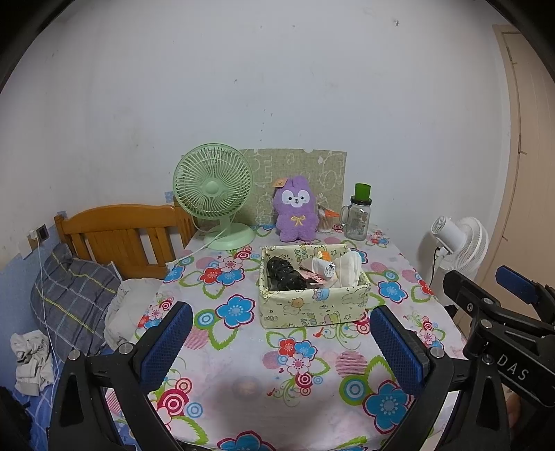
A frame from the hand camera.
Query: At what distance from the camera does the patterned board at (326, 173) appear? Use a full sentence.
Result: Along the camera's viewing axis, the patterned board at (326, 173) is 28.7 in out.
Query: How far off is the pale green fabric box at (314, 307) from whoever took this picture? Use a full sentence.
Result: The camera sees the pale green fabric box at (314, 307) at a depth of 14.0 in.
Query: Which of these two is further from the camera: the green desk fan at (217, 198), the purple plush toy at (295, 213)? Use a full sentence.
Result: Between the green desk fan at (217, 198) and the purple plush toy at (295, 213), the greater distance from the camera belongs to the purple plush toy.
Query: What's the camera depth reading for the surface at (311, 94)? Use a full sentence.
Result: From the lens, the surface at (311, 94) is about 23.2 in away.
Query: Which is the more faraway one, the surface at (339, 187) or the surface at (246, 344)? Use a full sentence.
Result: Measured from the camera, the farther of the surface at (339, 187) and the surface at (246, 344) is the surface at (339, 187).
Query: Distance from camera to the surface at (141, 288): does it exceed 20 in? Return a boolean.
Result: True
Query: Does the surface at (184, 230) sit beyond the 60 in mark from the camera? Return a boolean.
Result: False
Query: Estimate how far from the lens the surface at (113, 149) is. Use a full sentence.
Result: The surface at (113, 149) lies at roughly 24.5 in from the camera.
